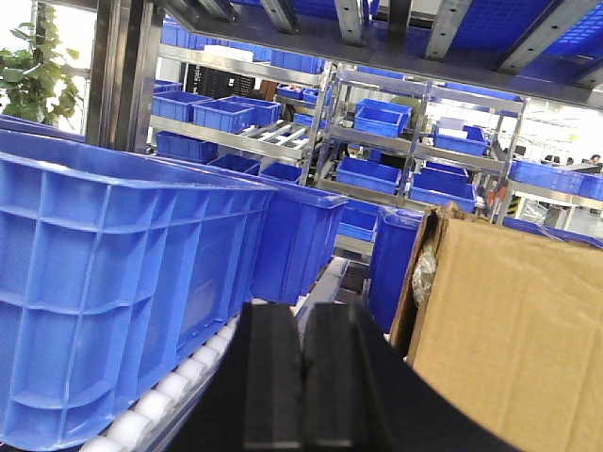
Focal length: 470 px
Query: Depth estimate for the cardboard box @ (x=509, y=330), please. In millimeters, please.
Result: 316 mm
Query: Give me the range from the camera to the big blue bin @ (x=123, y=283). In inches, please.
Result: 11.3 in
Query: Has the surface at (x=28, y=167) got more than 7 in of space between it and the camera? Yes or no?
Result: yes
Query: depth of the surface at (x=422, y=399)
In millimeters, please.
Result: 75 mm
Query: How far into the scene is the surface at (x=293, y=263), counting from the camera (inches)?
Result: 25.7 in
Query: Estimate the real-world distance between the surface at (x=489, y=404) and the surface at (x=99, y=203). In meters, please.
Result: 0.276 m
